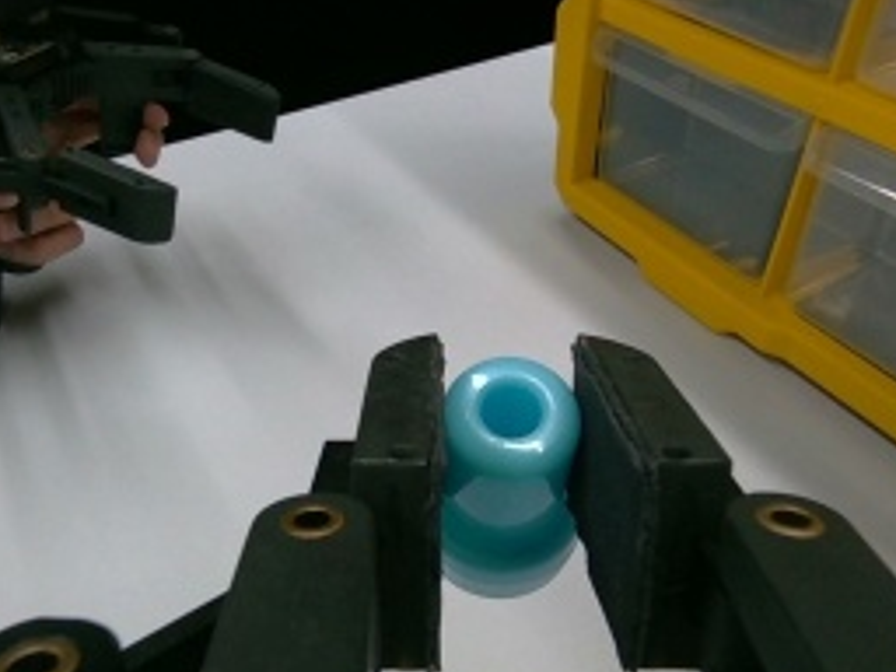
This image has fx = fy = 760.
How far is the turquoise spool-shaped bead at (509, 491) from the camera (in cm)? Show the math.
True size ~ 3.4 cm
Opposite edges: (506, 597), (514, 359)
Apparent size = sqrt((514 - 506)**2 + (597 - 359)**2) = 238 px
Distance = focal length * true size / apparent size = 760 * 3.4 / 238 = 10.9 cm
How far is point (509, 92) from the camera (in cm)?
54.9
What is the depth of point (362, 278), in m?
0.39
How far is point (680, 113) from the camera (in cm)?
33.5
